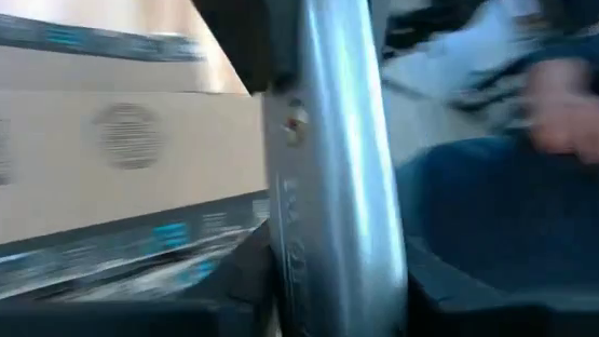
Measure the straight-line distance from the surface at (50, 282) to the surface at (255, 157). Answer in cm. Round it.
19

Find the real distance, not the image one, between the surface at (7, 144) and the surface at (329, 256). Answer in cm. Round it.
24

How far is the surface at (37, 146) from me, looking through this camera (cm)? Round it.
22

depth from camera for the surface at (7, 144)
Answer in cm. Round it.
21

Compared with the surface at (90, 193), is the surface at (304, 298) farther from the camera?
no

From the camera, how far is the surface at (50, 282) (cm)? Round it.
21

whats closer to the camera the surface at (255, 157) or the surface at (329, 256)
surface at (329, 256)

